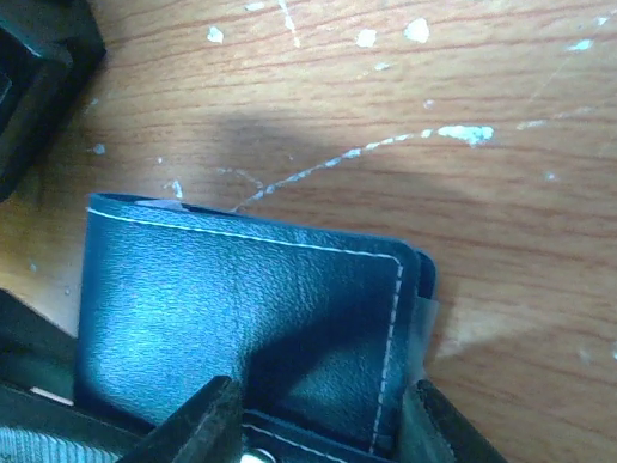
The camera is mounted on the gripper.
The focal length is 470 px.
Which is the closer of the two, the point at (443, 123) or the point at (205, 202)? Return JSON. Answer: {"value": "point at (443, 123)"}
Would the point at (452, 318) be more than 0.05 meters from the camera in this shot? Return JSON. Answer: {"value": true}
Does the camera see the point at (615, 35) at a greater distance than the point at (338, 30)? Return JSON. Answer: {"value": false}
Measure the point at (615, 35) to the point at (443, 123), straight line. Answer in m. Round it. Return JSON. Answer: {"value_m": 0.03}
The point at (475, 414) is how far from the camera? Answer in m. Round it. Return JSON. Answer: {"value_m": 0.09}
